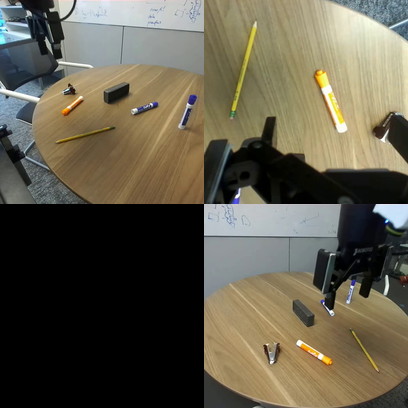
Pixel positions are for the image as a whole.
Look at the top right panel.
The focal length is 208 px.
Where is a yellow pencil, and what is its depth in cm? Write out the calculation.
Location: (243, 70)
Opposite edges: (230, 119), (256, 20)
Apparent size = √((256 − 230)² + (119 − 20)²) = 102 px
Real size ≈ 18.8 cm
Depth = focal length × real size ÷ apparent size = 208 × 18.8 ÷ 102 = 38.3 cm
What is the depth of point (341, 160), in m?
0.424
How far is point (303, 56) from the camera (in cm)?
35.6
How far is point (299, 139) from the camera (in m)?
0.417
